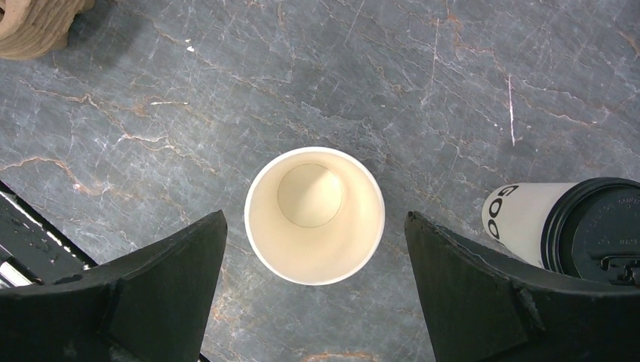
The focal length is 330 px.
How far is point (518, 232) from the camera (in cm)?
25.8
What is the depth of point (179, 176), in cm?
30.6
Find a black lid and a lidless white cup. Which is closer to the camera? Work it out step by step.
Black lid: at (592, 226), depth ≈ 21.0 cm
Lidless white cup: at (314, 205), depth ≈ 31.1 cm
Depths: 21.0 < 31.1
Closer to the camera: black lid
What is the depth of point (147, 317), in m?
0.081
